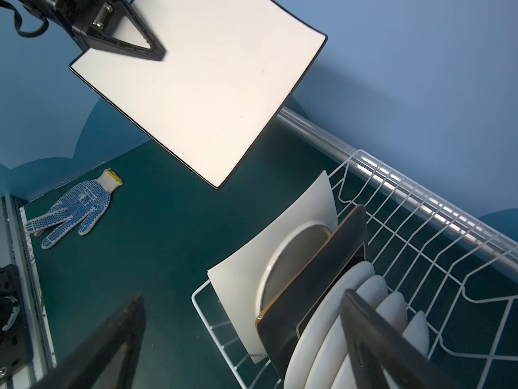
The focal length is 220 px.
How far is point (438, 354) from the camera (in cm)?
35.6
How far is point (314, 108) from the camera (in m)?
0.612
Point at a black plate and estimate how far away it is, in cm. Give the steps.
Location: (313, 295)
Opposite edges: (267, 352), (365, 211)
Apparent size = √((365 - 267)² + (352 - 211)²) = 172 px
True size ≈ 19.9 cm
Depth = focal length × true size / apparent size = 220 × 19.9 / 172 = 25.5 cm
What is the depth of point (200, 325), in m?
0.393
